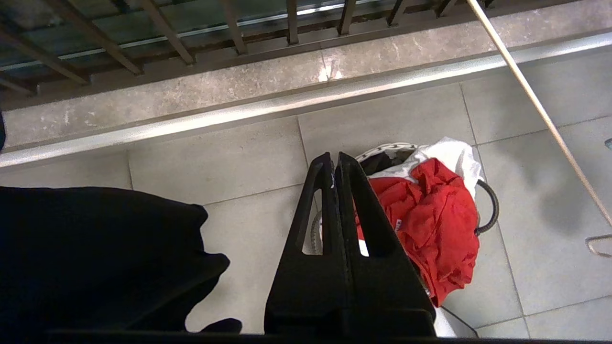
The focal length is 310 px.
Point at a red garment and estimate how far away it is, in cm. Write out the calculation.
Pixel: (430, 207)
Edges: (411, 171), (468, 283)
Apparent size = sqrt((468 - 411)^2 + (283 - 171)^2) = 126 px
Actual size ≈ 28.6 cm
Depth = focal length * actual size / apparent size = 310 * 28.6 / 126 = 70.4 cm
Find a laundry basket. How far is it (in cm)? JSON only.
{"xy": [400, 147], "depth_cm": 77.5}
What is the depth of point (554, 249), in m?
1.091
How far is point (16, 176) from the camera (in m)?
1.053
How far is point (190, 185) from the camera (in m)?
1.071
